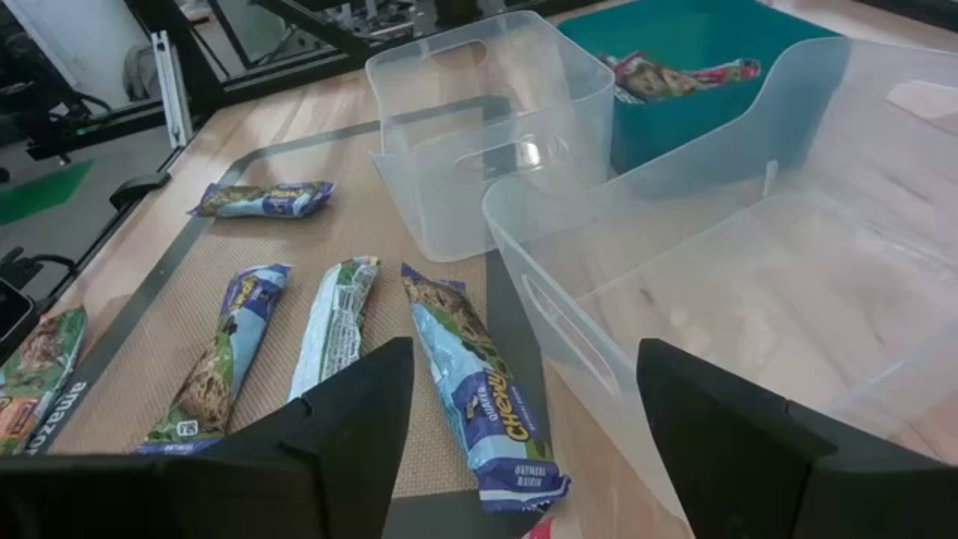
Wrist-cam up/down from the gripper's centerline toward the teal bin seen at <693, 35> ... Up.
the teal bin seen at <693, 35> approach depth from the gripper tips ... 346 mm.
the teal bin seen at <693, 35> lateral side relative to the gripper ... Right.
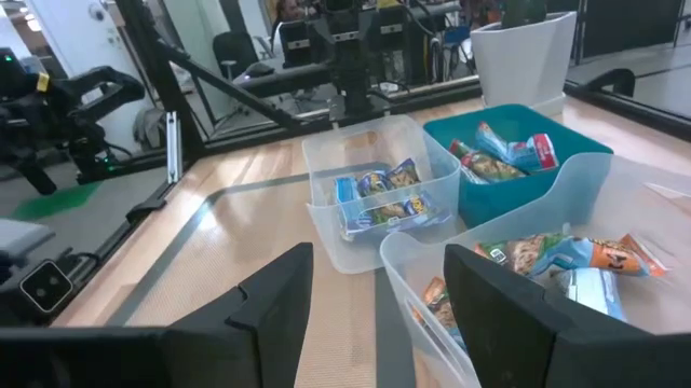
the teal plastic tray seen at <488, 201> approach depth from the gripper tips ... 184 mm.
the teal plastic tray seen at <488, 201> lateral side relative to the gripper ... Right.
